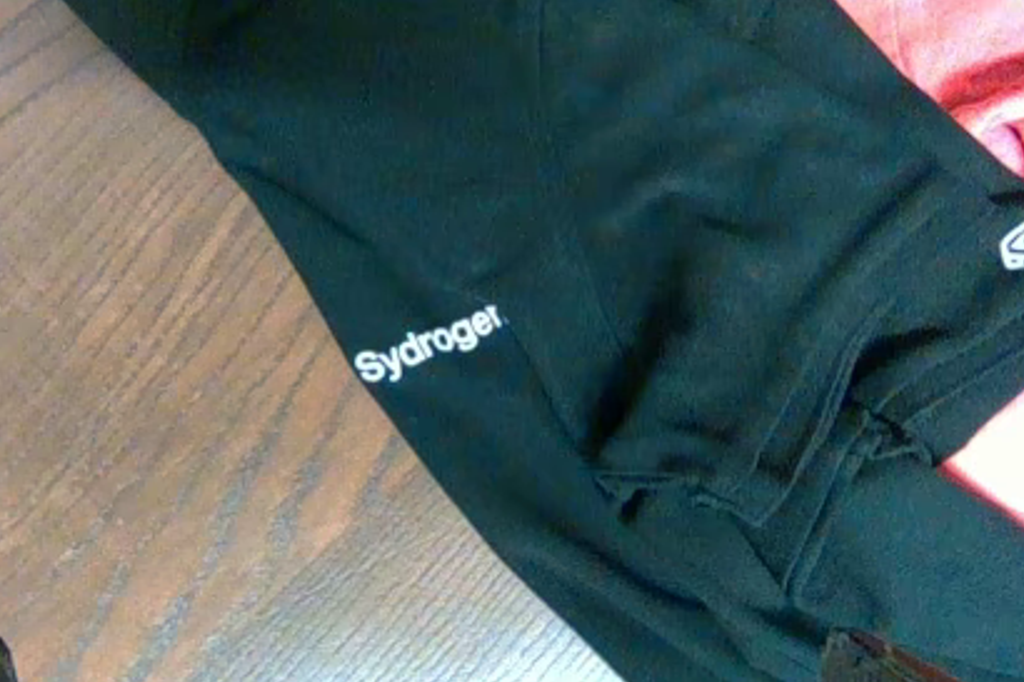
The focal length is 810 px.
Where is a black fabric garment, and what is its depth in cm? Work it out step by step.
Pixel: (653, 236)
Opposite edges: (482, 532), (916, 92)
Size in pixels = sqrt((916 - 482)**2 + (532 - 92)**2) = 618 px
True size ~ 22.2 cm
Depth = focal length * true size / size in pixels = 810 * 22.2 / 618 = 29.1 cm
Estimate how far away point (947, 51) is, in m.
0.30
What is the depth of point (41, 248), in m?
0.31
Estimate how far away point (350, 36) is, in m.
0.30
